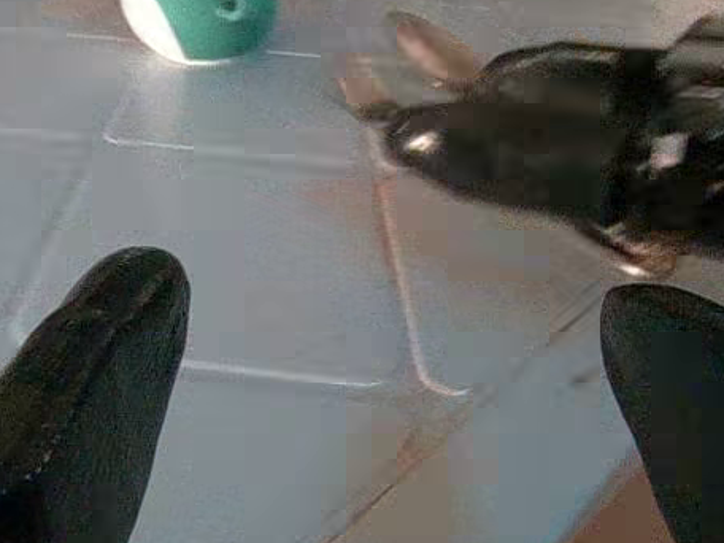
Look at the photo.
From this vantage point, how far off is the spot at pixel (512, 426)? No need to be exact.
Its depth is about 16 centimeters.

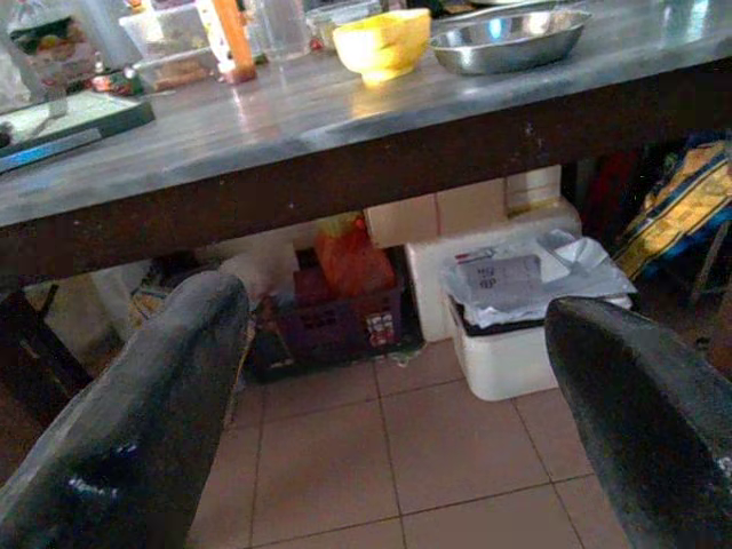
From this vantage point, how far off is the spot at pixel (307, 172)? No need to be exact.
Its depth is about 42 centimeters.

